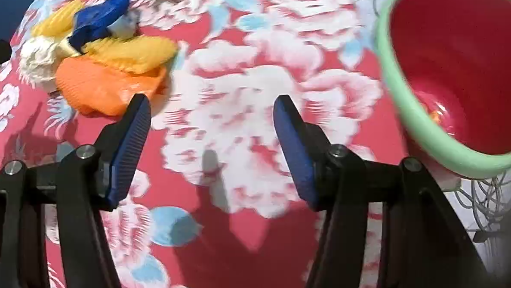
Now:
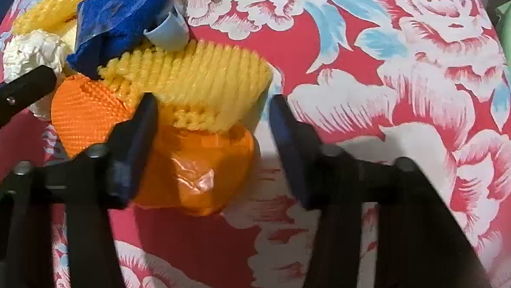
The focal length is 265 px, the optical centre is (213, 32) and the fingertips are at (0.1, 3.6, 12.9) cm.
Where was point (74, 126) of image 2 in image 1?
[68, 78]
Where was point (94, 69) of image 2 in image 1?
[80, 46]
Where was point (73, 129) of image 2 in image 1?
[68, 80]
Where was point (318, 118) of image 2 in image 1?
[203, 66]
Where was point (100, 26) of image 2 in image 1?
[85, 23]
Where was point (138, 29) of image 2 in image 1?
[106, 24]
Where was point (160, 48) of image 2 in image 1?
[119, 35]
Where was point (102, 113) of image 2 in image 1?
[84, 69]
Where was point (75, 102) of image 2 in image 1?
[69, 66]
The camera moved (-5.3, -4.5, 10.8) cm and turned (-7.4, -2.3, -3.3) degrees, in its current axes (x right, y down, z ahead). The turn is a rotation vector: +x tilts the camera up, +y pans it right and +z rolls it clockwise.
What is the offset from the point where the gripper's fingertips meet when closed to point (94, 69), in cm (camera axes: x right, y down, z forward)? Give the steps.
In image 1: (80, 46)
Lens distortion: noticeable, but triangulation still works here
Without the rotation = (80, 46) rotated by (7.4, 2.3, 3.3) degrees = (93, 5)
Parallax in y = 5 - 69 = -64 px
Pixels from centre = 5 - 32 = -27 px
Depth = (focal length × move down - pixels from centre × move ahead) / parallax = (265 × (-4.5) - (-27) × 10.8) / (-64) = (-1192.5 - (-291.6)) / (-64) = -900.9 / (-64) = 14.1 cm
Right of the camera ≈ -6.8 cm
Down from the camera ≈ 2.1 cm
From the fingertips = (right, down, depth) - fingertips = (-6.8, 2.1, 14.1) - (0.1, 3.6, 12.9) = (-6.9, -1.5, 1.2) cm
Between the fingers? no
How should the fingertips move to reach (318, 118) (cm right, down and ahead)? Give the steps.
In image 1: (203, 66)
Lens distortion: too large to triangulate
Depth by eye ≈ 12.4 cm
Right of the camera ≈ 5.4 cm
Down from the camera ≈ 4.4 cm
From the fingertips = (right, down, depth) - fingertips = (5.4, 4.4, 12.4) - (0.1, 3.6, 12.9) = (5.3, 0.8, -0.5) cm
Between the fingers? no
